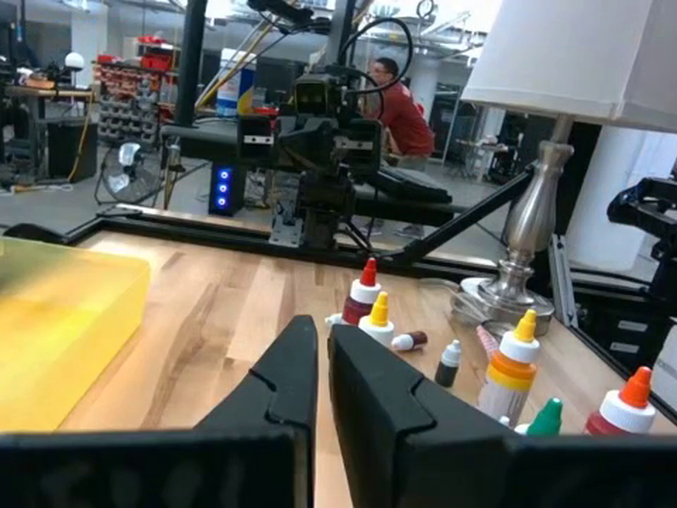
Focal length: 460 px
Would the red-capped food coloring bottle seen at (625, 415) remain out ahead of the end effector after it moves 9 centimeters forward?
Yes
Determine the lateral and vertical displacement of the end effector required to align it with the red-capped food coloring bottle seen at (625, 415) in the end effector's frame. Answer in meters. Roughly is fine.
Move 0.21 meters right and 0.14 meters down.
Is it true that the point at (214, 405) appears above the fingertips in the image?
No.
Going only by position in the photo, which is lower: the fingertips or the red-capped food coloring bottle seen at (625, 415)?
The red-capped food coloring bottle seen at (625, 415) is lower in the photo.
